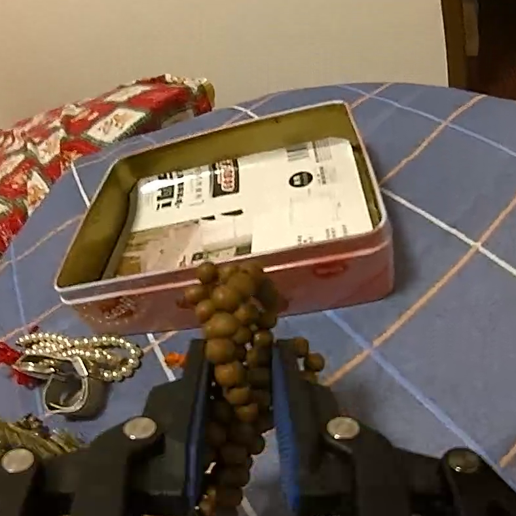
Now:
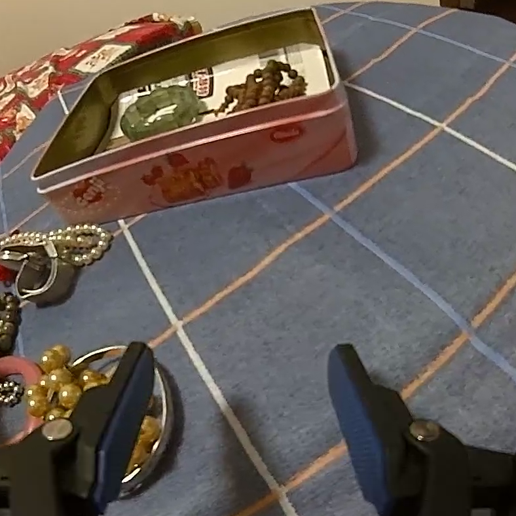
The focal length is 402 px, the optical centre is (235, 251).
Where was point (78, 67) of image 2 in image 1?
[91, 132]
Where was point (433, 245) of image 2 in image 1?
[468, 385]
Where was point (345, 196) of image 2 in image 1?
[384, 330]
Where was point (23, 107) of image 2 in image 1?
[34, 175]
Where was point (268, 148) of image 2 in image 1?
[309, 280]
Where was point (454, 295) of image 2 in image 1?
[485, 437]
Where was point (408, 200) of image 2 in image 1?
[445, 335]
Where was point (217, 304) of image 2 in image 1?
hidden
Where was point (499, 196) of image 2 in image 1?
out of view
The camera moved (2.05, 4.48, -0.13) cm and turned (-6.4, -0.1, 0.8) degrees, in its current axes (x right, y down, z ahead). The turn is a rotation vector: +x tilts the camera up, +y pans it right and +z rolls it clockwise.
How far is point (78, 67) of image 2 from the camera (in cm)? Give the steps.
Match in image 1: (91, 132)
Lens distortion: too large to triangulate
Depth ~ 50.9 cm
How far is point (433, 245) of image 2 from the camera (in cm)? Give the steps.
Match in image 1: (468, 385)
Lens distortion: too large to triangulate
Depth ~ 16.1 cm
